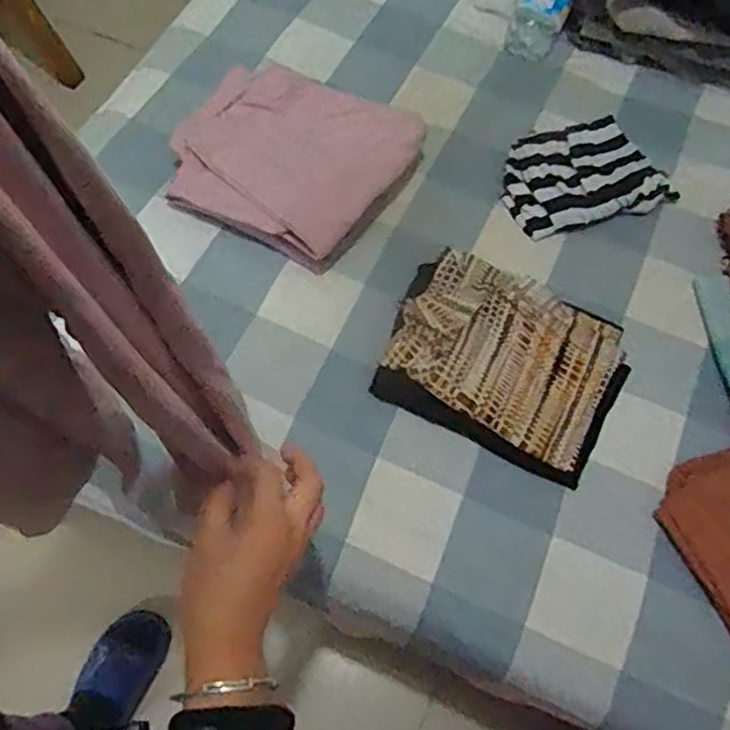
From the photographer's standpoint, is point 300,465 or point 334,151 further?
point 334,151

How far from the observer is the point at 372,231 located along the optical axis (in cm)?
89.7

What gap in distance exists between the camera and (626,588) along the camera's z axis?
0.74 metres

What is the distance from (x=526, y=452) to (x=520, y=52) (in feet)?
2.12

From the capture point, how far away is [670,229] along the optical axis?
35.84 inches

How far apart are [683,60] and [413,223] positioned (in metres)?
0.52

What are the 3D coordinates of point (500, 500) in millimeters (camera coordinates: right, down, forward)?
(147, 146, 764)

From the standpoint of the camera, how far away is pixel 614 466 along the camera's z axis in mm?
778

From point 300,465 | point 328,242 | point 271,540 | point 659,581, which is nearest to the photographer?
point 271,540

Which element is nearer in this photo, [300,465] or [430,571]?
[300,465]

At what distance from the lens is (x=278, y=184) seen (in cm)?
84.7

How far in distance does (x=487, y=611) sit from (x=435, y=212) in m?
0.49

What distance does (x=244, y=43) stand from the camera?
103.1 cm

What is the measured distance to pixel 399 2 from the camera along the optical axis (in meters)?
1.09

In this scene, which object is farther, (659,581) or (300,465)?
(659,581)

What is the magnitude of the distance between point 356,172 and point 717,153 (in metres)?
0.54

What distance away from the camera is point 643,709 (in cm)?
72.0

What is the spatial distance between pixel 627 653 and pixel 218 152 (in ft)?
2.43

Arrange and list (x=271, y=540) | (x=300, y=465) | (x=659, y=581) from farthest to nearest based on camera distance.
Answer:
1. (x=659, y=581)
2. (x=300, y=465)
3. (x=271, y=540)

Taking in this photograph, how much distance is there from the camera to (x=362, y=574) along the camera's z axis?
766 millimetres

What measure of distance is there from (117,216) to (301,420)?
509mm

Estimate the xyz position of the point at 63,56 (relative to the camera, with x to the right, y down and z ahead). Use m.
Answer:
(-0.718, -0.734, 1.604)

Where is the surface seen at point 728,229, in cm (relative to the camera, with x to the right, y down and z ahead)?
(47.5, -17.7, 90.3)
